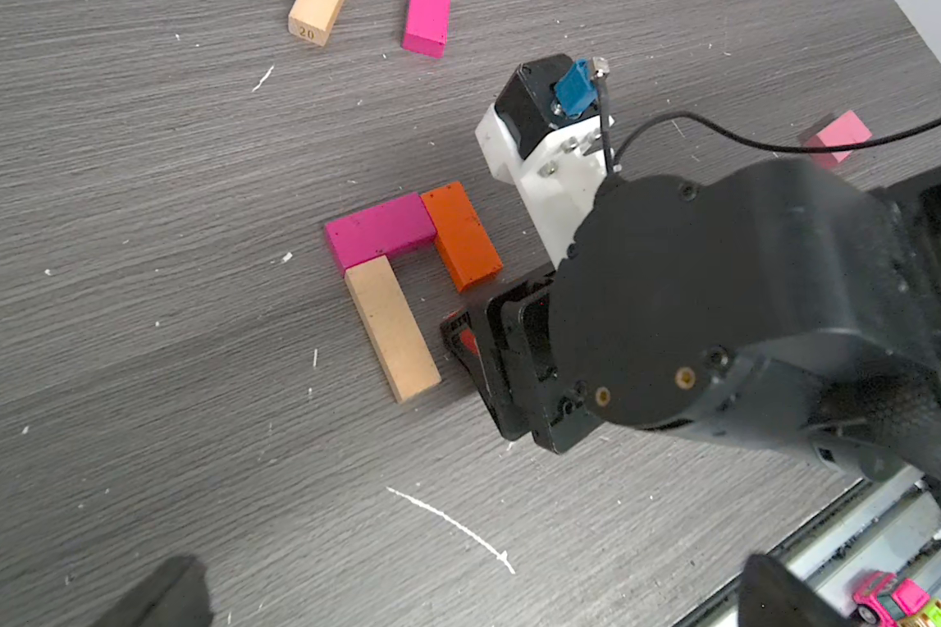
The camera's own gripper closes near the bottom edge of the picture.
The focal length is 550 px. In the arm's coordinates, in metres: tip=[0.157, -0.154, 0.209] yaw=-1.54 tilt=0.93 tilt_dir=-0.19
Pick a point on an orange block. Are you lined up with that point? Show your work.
Orange block: at (463, 242)
Spot straight below the gripper: (349, 564)
Gap right in the image ≈ 0.054 m
Gap up in the image ≈ 0.163 m
Image right, in the arm's axes = (cos(yaw), sin(yaw)) = (cos(-1.54), sin(-1.54)) = (0.031, -1.000)
Image up, in the arm's axes = (-sin(yaw), cos(yaw)) = (1.000, 0.031)
Move = gap right × image right + gap up × image up = 0.054 × (0.031, -1.000) + 0.163 × (1.000, 0.031) = (0.165, -0.049) m
New position = tip + move = (0.157, -0.154) + (0.165, -0.049) = (0.322, -0.203) m
Distance to move = √(0.165² + (-0.049)²) = 0.172 m
Lined up (within 0.02 m)? 0.172 ≥ 0.02, so no
